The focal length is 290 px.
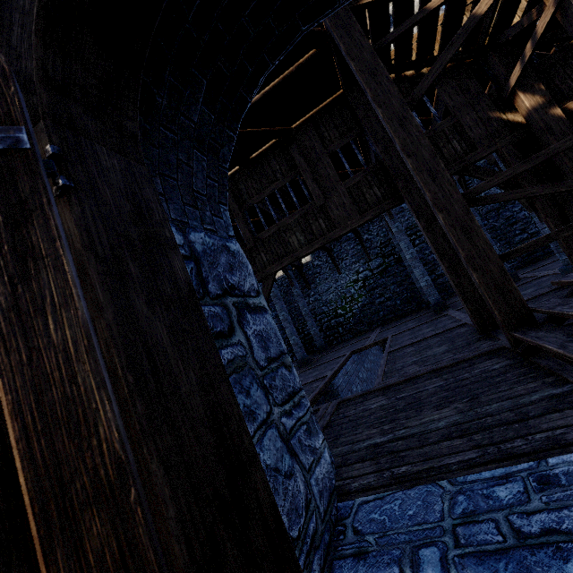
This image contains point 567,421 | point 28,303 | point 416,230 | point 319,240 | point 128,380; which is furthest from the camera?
point 416,230

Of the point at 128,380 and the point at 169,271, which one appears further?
the point at 169,271

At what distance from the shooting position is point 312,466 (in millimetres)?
2035

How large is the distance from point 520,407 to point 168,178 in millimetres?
3425

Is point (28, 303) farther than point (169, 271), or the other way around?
point (169, 271)

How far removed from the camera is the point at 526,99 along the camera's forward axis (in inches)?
193

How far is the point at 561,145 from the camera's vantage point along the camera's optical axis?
11.3 feet

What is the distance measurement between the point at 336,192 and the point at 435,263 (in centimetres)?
1192

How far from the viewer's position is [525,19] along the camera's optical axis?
4191 millimetres

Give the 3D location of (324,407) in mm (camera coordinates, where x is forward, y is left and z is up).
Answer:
(5012, -666, -2122)

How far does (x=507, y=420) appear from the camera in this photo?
2395 millimetres

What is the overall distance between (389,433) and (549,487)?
1630mm

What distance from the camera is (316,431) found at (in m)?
2.33

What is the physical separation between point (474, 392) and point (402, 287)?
14314 millimetres

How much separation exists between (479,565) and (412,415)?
2.03 meters

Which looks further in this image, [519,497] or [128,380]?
[519,497]

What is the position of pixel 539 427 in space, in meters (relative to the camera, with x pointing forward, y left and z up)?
(2.13, -1.88, -1.05)

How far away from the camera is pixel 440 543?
1.52m

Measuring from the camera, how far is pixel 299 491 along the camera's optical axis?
178 centimetres

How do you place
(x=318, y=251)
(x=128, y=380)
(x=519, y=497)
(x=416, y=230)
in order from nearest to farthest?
(x=128, y=380) → (x=519, y=497) → (x=416, y=230) → (x=318, y=251)

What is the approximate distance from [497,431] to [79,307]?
9.73 ft

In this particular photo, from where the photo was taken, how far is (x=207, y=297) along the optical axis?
186 centimetres

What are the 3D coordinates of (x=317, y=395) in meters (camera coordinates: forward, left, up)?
(6.49, -0.70, -2.46)
